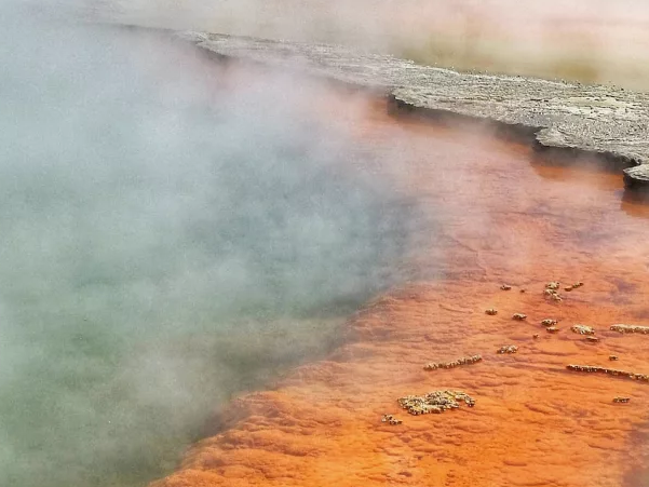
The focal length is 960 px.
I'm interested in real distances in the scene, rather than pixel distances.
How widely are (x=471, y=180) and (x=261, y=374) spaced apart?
2.34 metres

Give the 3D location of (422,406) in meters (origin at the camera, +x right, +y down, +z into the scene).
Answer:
(0.35, 0.57, 3.38)

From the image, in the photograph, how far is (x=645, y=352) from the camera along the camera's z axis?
3.72 m

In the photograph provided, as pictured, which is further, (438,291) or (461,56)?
(461,56)

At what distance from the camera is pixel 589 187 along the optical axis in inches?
219

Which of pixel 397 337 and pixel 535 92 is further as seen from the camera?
pixel 535 92

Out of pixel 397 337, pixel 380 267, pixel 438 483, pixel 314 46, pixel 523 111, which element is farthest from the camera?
pixel 314 46

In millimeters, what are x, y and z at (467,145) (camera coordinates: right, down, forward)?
(939, -647, 6384)

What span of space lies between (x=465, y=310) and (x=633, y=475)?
130cm

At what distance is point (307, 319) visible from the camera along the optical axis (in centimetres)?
431

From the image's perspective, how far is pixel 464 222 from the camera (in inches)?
200

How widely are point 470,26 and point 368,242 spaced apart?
262 inches

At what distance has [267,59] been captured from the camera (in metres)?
8.31

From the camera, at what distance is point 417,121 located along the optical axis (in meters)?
6.87

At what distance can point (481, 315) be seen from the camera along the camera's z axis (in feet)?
13.3

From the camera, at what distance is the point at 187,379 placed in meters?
3.84

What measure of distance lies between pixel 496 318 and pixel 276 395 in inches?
40.8

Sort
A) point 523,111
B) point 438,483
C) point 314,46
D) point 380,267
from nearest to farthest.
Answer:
point 438,483
point 380,267
point 523,111
point 314,46

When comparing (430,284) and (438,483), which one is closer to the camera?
(438,483)

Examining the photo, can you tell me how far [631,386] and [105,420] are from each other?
6.30 ft

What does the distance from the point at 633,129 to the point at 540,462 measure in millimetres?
3753

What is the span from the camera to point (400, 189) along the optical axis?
5.69m

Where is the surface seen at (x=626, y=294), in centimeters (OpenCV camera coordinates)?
(132, 22, 422)
